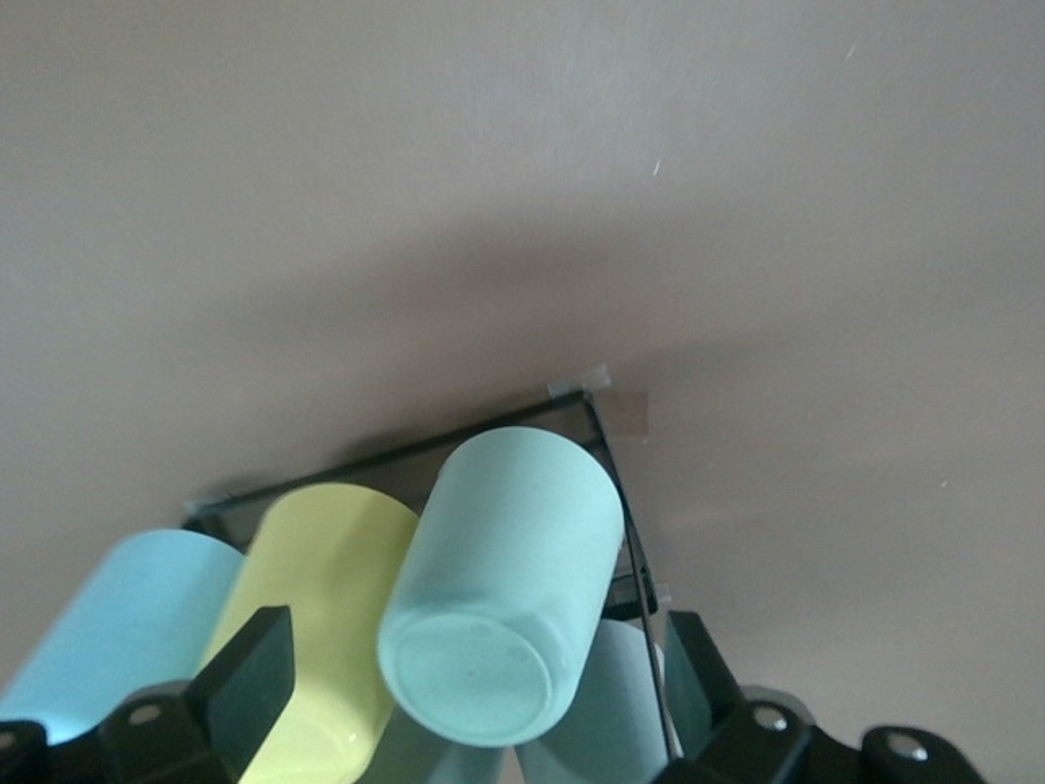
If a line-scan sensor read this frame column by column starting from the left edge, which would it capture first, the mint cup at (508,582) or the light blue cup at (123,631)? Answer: the light blue cup
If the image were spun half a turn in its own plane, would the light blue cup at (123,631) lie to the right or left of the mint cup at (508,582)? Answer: right
